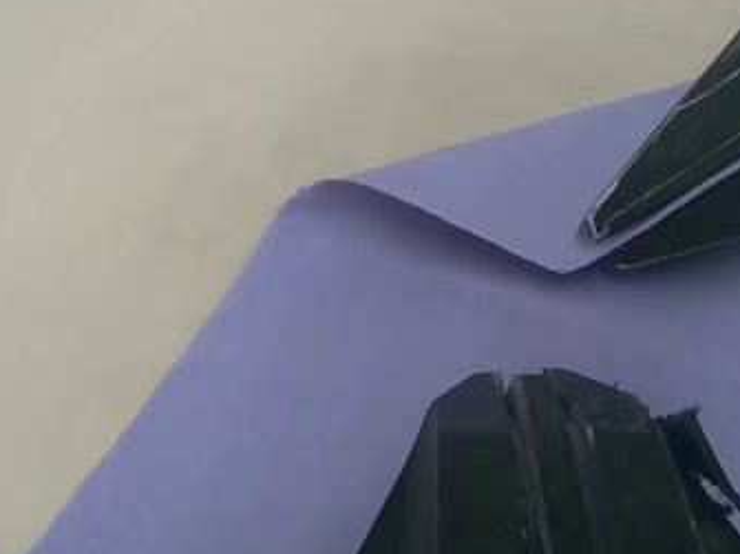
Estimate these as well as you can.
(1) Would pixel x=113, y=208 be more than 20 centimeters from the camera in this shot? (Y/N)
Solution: N.
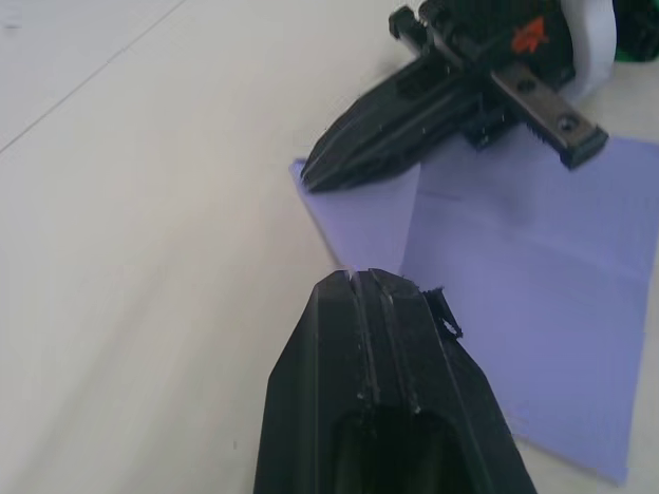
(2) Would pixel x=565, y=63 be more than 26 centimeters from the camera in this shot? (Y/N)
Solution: N.
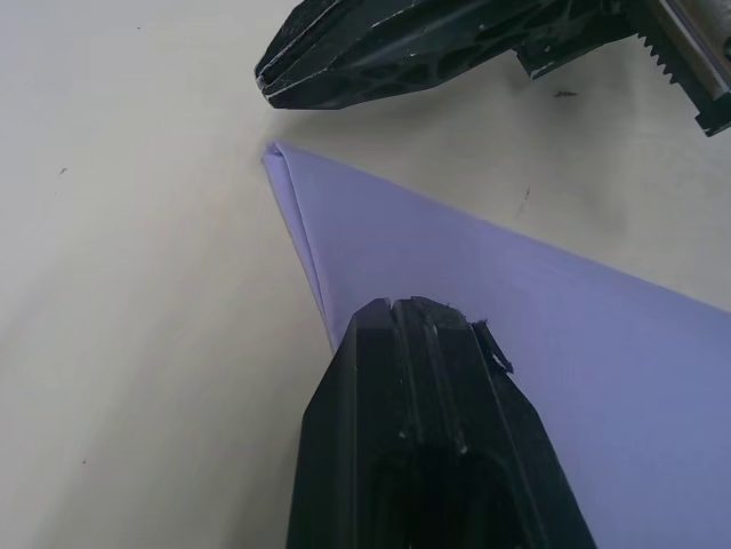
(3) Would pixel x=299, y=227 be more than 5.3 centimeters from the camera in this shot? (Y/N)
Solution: Y.
